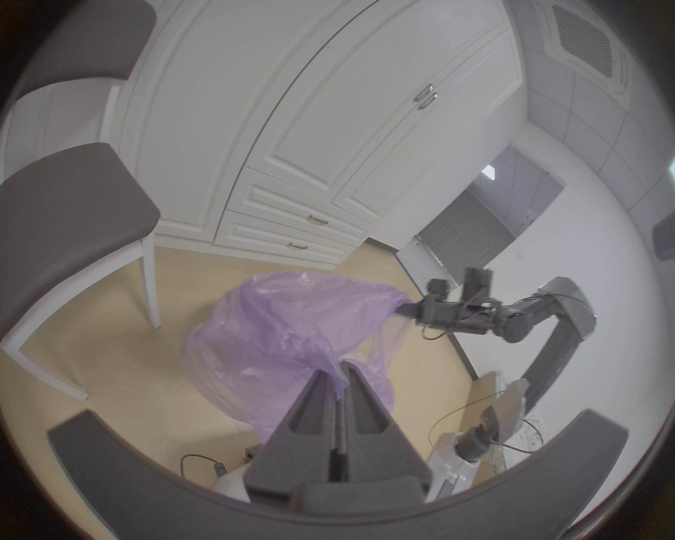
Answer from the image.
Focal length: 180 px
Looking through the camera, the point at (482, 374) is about 161.0 centimeters away.
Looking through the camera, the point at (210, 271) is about 67.7 centimeters away.
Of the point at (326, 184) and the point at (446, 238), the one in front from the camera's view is the point at (326, 184).
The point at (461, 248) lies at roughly 546.8 centimeters from the camera.
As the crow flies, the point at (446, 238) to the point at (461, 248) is 63.7 centimeters.
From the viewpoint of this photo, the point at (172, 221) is 51.4 centimeters away.
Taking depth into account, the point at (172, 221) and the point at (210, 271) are 25.7 centimeters apart.
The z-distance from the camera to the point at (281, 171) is 57.4 centimeters.
